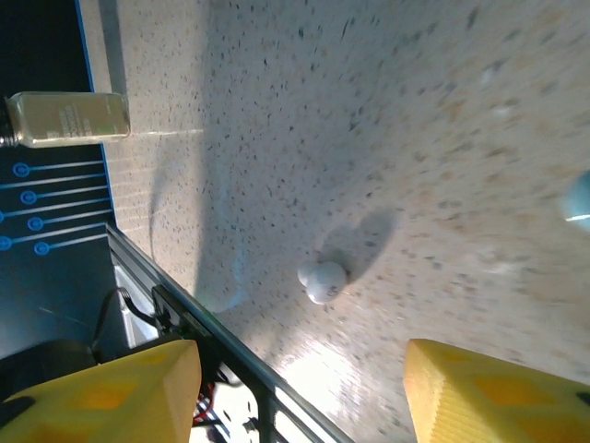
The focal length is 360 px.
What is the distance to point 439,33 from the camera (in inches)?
4.22

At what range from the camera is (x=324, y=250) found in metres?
0.169

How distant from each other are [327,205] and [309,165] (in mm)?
20

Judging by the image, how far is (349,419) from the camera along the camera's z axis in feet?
0.593

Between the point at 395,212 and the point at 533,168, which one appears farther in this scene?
the point at 395,212

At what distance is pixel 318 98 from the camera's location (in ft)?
0.496

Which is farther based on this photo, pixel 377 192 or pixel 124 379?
pixel 377 192

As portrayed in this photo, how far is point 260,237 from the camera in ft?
0.688

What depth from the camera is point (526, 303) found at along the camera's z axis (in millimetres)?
104

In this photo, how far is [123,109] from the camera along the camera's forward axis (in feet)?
1.137

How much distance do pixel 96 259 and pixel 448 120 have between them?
1.845ft

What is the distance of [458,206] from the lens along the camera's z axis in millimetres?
114

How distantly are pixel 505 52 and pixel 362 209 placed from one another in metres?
0.070

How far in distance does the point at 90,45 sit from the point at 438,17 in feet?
1.394

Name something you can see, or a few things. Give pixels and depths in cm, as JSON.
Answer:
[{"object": "table", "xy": [415, 138], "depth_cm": 12.1}]

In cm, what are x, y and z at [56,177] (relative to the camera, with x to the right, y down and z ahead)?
(-32.5, -6.4, 48.4)

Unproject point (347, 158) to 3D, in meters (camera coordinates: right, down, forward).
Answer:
(0.020, -0.027, 0.146)

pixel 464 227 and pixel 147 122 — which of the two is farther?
pixel 147 122
